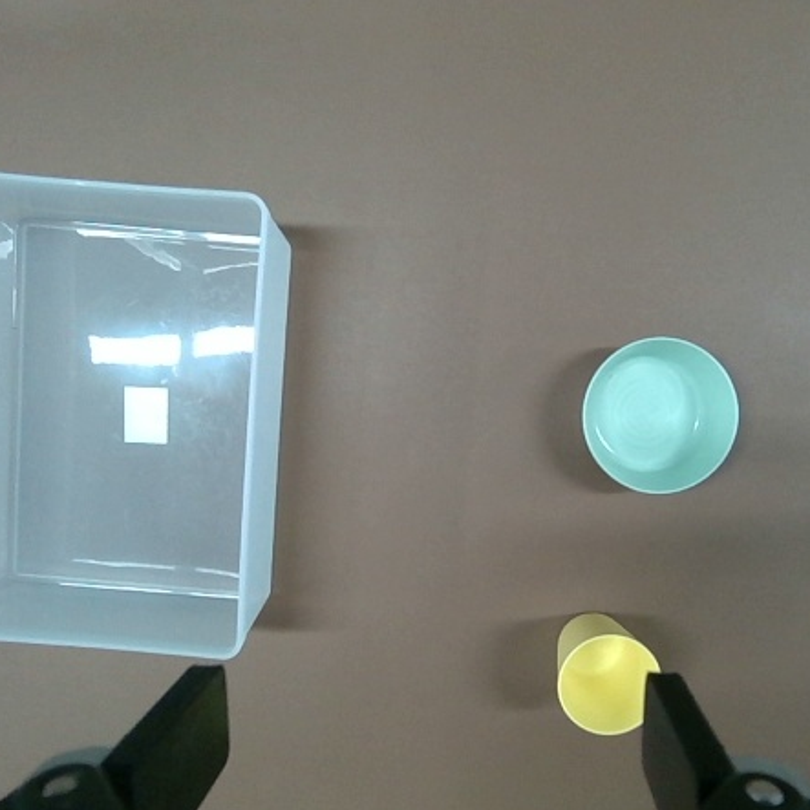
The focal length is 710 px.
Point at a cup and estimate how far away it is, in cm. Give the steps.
Position in the image: (607, 671)
Endpoints: (582, 728), (619, 625)
Span in pixels = √((619 - 582)² + (728 - 625)²) = 109 px
True span ≈ 8.0 cm
Distance = focal length · true span / span in pixels = 710 · 8.0 / 109 = 52.1 cm
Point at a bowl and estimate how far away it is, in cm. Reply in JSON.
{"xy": [659, 415], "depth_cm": 58.5}
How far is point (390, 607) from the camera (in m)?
0.595
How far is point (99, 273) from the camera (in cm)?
57.1
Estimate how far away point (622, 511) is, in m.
0.592
